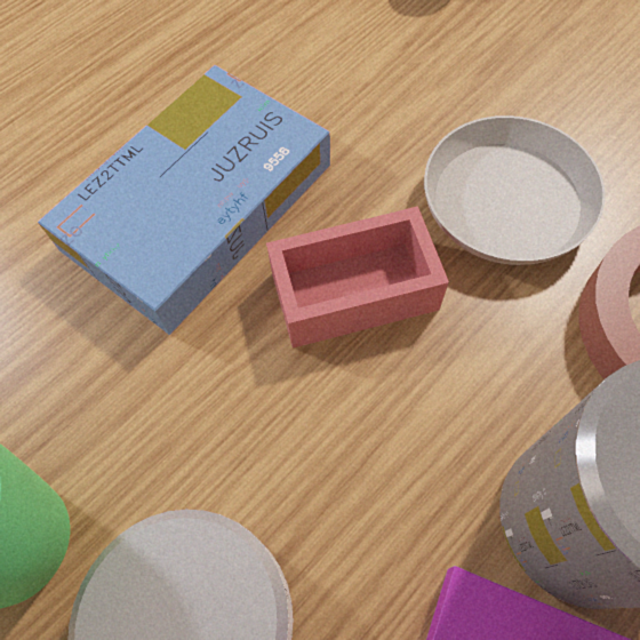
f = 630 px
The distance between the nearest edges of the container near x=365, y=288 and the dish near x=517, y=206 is 1.0 cm.
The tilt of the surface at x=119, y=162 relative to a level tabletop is 0°.
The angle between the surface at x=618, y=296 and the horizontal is 0°.
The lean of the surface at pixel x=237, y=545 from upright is 90°.
